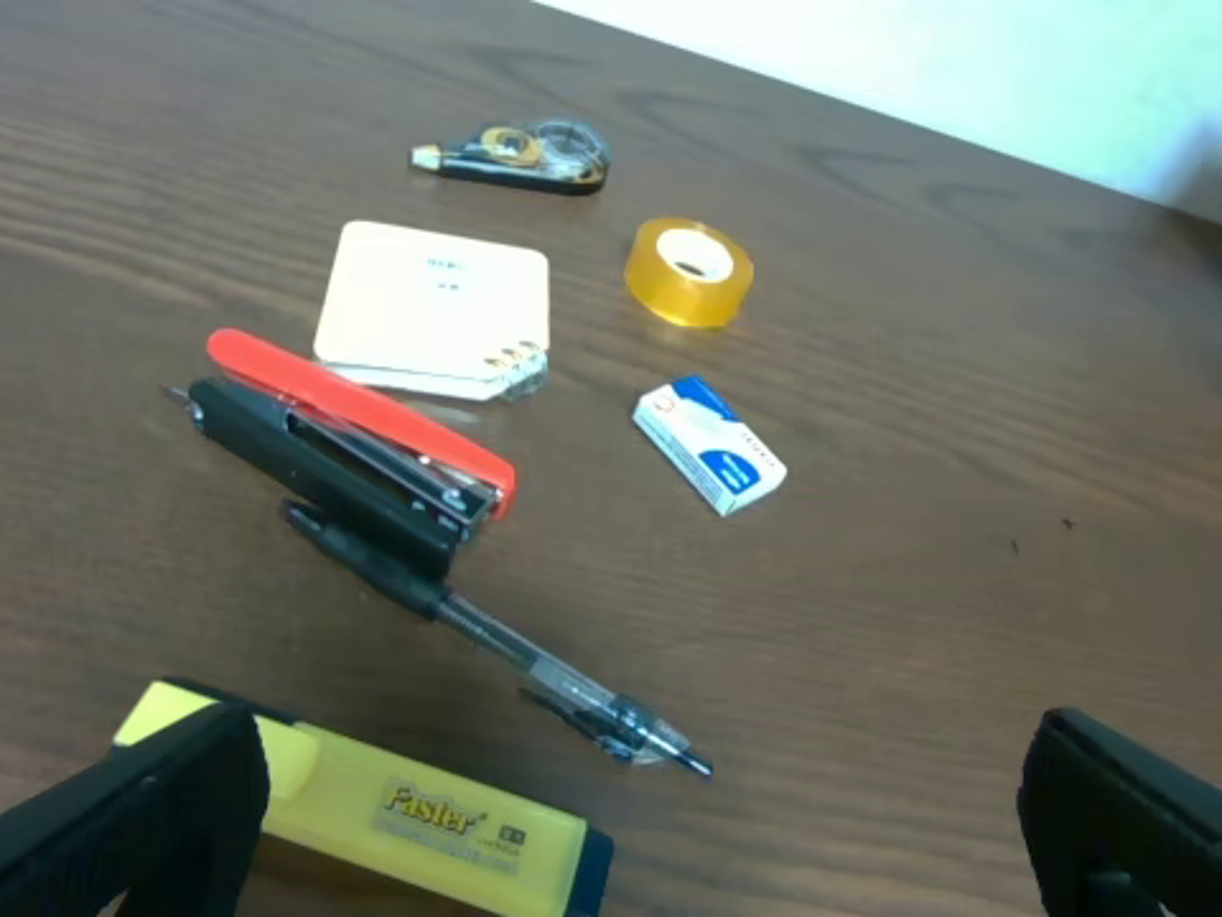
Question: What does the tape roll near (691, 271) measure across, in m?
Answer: 0.052 metres, roughly.

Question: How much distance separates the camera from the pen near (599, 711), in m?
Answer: 0.227 metres.

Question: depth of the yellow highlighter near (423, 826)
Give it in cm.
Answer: I'd say 19.1 centimetres.

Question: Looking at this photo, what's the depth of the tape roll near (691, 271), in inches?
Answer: 14.1 inches from the camera.

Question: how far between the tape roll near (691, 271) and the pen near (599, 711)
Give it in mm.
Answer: The distance is about 202 millimetres.

